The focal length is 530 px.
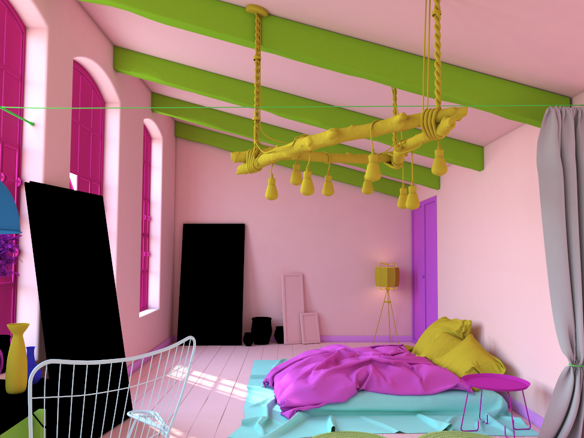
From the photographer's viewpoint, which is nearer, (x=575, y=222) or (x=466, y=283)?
(x=575, y=222)

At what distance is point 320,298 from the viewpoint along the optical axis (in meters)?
9.95

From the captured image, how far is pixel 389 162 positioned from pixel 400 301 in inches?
226

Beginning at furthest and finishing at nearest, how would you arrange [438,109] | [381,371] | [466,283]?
[466,283], [381,371], [438,109]

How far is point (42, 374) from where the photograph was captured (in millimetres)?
4597

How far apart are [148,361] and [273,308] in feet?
8.77

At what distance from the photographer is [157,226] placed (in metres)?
8.97

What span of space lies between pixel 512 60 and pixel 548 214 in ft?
4.04

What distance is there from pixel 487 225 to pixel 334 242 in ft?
13.3

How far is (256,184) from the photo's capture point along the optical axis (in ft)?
33.1

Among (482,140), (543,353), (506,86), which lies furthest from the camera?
(482,140)

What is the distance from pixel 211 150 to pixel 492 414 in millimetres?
6869

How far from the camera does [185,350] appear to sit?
897 cm

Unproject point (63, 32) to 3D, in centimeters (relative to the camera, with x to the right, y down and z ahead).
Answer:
(-214, -175, 503)

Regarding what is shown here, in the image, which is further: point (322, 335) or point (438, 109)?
point (322, 335)

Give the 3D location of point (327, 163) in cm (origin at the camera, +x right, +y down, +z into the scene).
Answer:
(29, -47, 446)

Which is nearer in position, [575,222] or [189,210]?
[575,222]

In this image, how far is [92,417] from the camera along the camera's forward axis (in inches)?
181

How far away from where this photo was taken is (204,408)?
551 cm

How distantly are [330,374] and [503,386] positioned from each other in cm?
166

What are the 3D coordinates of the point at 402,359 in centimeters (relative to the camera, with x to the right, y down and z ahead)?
(126, 161, 603)

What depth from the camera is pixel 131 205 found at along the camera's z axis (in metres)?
7.24

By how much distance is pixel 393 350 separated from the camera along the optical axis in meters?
6.80
